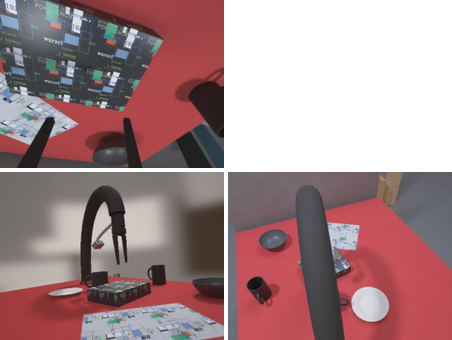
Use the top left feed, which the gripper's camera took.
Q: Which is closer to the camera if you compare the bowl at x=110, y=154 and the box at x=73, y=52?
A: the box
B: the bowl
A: A
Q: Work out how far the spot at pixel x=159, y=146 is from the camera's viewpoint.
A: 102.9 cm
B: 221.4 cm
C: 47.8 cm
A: C
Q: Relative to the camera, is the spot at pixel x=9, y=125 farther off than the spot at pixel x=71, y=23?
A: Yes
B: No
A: A
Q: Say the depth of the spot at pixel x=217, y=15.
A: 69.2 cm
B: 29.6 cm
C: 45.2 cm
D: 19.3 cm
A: D
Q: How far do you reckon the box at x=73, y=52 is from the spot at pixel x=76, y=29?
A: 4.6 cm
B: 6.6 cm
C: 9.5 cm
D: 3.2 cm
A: D
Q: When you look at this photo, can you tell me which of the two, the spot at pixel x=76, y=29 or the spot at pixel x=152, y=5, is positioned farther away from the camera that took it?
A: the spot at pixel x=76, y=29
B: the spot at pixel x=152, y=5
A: B
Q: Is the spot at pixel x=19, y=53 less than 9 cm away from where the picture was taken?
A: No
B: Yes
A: A
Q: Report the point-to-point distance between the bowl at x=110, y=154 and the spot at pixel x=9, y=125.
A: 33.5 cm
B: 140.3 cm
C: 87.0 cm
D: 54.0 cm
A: A
